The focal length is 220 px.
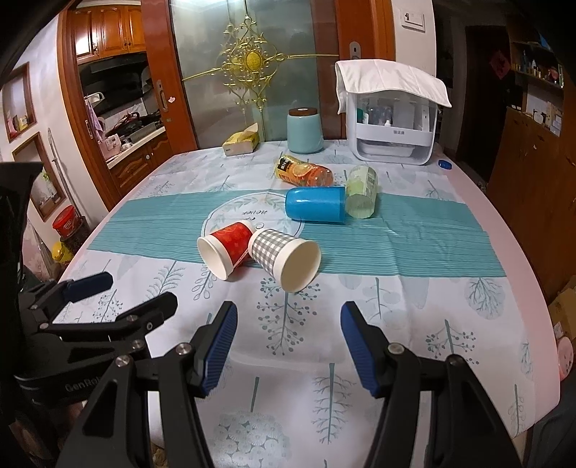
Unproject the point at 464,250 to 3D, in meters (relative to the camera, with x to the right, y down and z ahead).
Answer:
(0.323, 0.006, 0.310)

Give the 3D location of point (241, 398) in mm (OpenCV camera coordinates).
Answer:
(-53, 168, 200)

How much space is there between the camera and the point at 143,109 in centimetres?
168.8

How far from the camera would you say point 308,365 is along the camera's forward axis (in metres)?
0.224

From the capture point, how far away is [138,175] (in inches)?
52.50

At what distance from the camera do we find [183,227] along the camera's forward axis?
429 millimetres

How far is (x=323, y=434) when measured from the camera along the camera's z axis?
0.165 m

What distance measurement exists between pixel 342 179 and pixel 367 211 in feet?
0.529

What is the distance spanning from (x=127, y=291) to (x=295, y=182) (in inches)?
15.94

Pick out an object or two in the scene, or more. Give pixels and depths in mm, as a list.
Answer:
- grey checked paper cup (284, 257): 258 mm
- red paper cup (225, 250): 286 mm
- pale green cup (361, 191): 362 mm
- blue plastic cup (315, 205): 359 mm

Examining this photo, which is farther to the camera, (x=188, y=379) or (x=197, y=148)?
(x=197, y=148)

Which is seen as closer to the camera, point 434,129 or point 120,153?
point 434,129

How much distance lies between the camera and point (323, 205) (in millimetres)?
354

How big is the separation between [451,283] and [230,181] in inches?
21.30

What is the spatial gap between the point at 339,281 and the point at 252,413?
208 mm

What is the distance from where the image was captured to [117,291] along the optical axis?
318 mm

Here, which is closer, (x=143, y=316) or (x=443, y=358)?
(x=143, y=316)

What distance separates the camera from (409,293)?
27.2 cm
